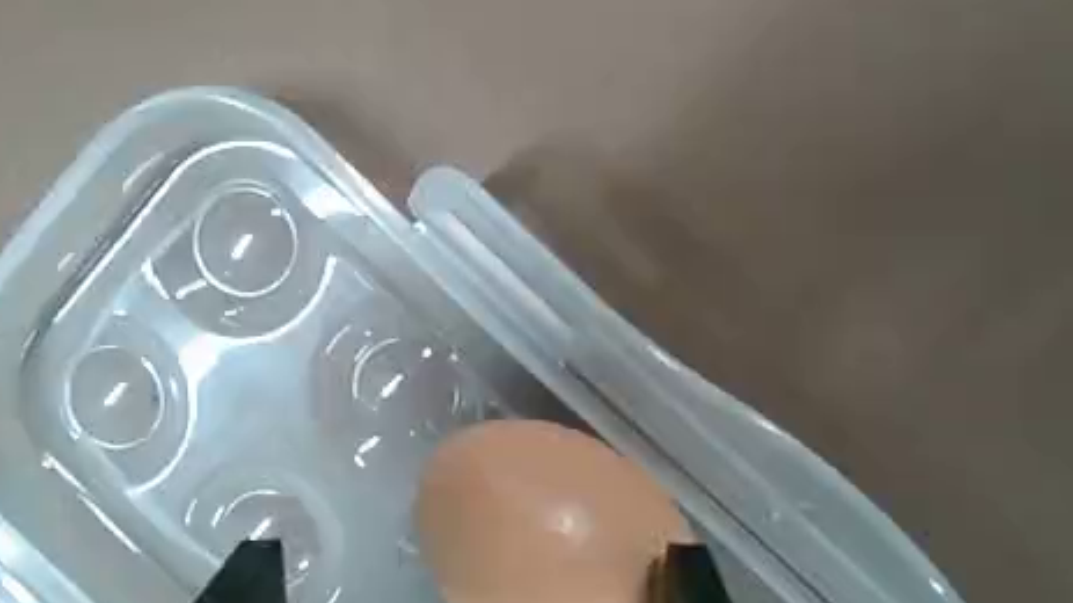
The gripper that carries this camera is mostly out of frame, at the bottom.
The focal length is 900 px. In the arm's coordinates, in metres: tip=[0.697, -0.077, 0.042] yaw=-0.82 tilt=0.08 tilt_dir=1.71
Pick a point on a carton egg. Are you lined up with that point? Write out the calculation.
Carton egg: at (545, 548)
Going straight down, the gripper lands at: (483, 558)
Offset right in the picture ≈ 0.011 m
Offset up in the picture ≈ 0.002 m
Picture right, in the arm's axes = (cos(yaw), sin(yaw)) = (cos(-0.82), sin(-0.82)) = (0.682, -0.731)
Picture up, in the arm's axes = (-sin(yaw), cos(yaw)) = (0.731, 0.682)
Move = offset right × picture right + offset up × picture up = 0.011 × (0.682, -0.731) + 0.002 × (0.731, 0.682) = (0.009, -0.007) m
New position = tip + move = (0.697, -0.077) + (0.009, -0.007) = (0.706, -0.084) m
Length of the move = √(0.009² + (-0.007)²) = 0.011 m
Lined up (within 0.02 m)? 0.011 < 0.02, so yes
